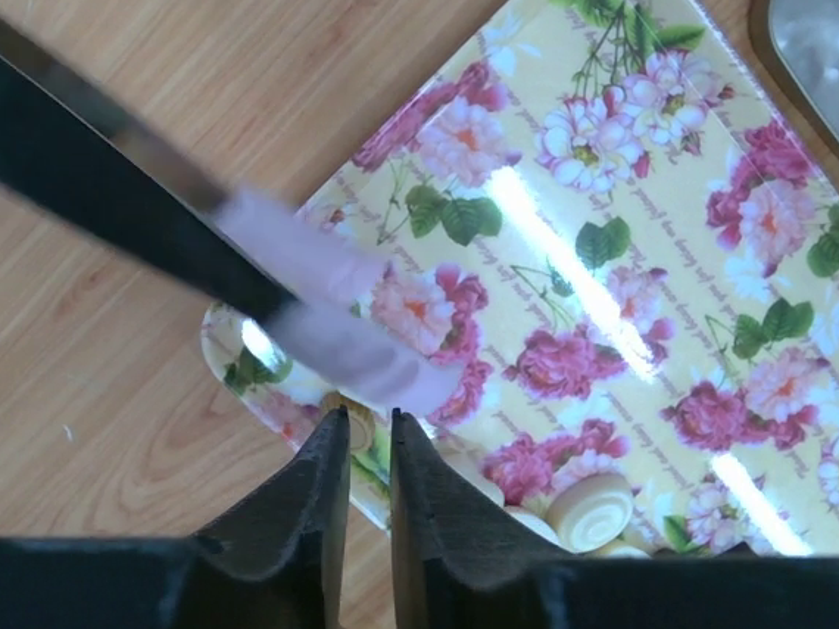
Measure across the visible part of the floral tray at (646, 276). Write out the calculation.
Actual span ≈ 17.1 cm
Edges: (471, 458), (834, 192)
Span in the image = √((834 - 471)² + (458 - 192)²) = 450 px
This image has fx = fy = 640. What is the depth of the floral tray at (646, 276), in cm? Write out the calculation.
Distance from the camera = focal length · actual span / span in the image = 640 · 17.1 / 450 = 24.3 cm
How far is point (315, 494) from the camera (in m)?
0.094
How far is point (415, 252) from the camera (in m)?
0.242
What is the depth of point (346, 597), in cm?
27.9
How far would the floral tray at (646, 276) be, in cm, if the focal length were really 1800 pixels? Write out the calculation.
Distance from the camera = focal length · actual span / span in the image = 1800 · 17.1 / 450 = 68.4 cm
